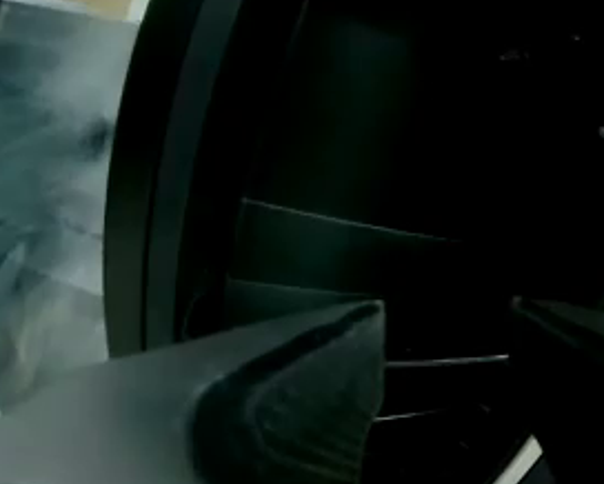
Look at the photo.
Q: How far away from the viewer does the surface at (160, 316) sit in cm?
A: 18.2 cm
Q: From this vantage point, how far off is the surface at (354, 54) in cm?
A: 37.5 cm
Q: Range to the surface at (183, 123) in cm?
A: 13.5 cm
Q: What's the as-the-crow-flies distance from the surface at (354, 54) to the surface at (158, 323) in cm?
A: 35.6 cm
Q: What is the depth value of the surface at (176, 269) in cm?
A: 16.9 cm
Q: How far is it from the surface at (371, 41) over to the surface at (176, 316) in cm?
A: 36.5 cm
